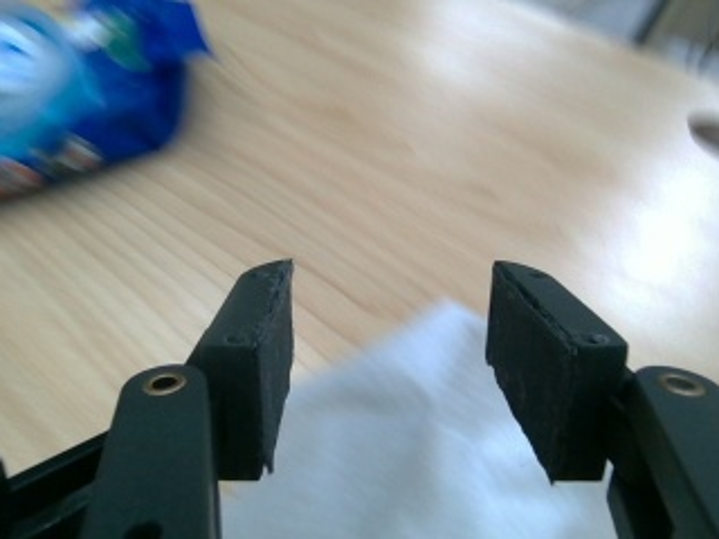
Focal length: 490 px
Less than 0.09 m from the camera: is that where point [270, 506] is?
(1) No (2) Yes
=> (1)
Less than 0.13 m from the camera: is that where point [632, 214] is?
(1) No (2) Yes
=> (1)
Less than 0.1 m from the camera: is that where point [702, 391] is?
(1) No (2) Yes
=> (2)
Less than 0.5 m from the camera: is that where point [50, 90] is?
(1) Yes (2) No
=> (1)
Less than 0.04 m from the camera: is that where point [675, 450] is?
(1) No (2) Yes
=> (1)
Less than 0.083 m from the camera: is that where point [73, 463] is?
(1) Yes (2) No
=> (1)
